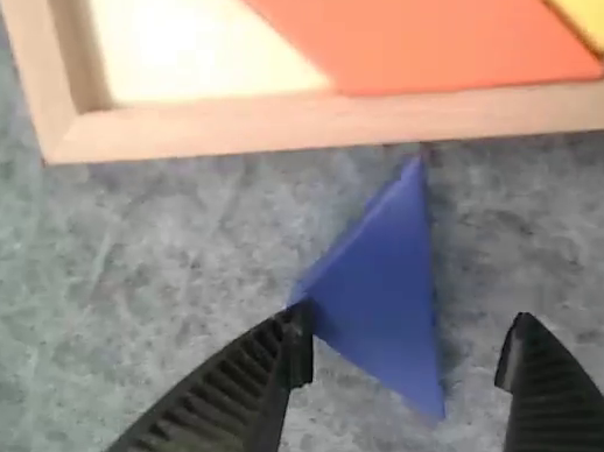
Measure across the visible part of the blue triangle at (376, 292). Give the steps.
True size ≈ 3.3 cm
Endpoints: (290, 300), (433, 288)
Apparent size = √((433 - 290)² + (300 - 288)²) = 144 px
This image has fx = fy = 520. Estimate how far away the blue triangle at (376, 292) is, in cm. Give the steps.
Distance from the camera = focal length · true size / apparent size = 520 · 3.3 / 144 = 11.9 cm
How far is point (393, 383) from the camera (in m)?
0.123
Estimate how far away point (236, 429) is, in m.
0.086
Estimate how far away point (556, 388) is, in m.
0.098
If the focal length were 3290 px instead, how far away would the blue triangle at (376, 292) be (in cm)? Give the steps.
Distance from the camera = focal length · true size / apparent size = 3290 · 3.3 / 144 = 75.4 cm
